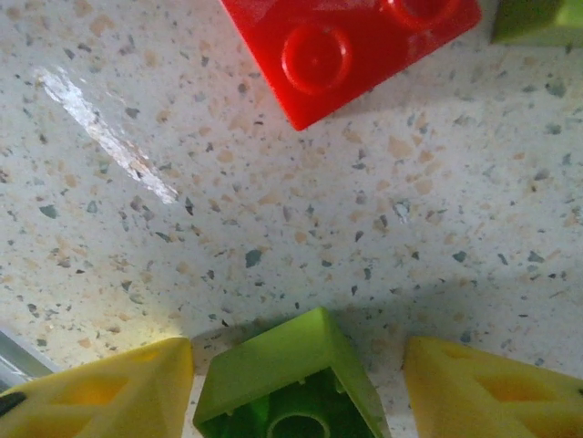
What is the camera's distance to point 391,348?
0.093 metres

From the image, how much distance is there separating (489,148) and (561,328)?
0.173 ft

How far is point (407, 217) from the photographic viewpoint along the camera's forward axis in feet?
0.265

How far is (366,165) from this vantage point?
3.03 inches

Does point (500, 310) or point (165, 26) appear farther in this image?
point (500, 310)

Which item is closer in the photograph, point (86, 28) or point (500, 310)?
point (86, 28)

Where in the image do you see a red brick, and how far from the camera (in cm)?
(351, 46), 5.0 cm

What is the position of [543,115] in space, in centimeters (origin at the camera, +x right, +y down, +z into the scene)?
(5.2, -2.2, 7.3)

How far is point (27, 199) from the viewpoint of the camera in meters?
0.080

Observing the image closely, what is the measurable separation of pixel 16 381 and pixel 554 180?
146mm

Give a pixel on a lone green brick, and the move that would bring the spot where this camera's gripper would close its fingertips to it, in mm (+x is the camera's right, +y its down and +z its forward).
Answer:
[282, 383], offset (-3, -3, -23)

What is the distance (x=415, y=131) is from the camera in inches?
2.93

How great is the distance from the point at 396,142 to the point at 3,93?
0.082 meters

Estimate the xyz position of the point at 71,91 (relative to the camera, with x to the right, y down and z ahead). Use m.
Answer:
(-0.045, -0.027, 0.072)

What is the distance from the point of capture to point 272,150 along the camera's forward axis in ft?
0.249

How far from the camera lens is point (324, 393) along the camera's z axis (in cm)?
7.8

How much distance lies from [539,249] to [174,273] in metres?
0.087

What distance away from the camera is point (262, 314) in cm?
9.0
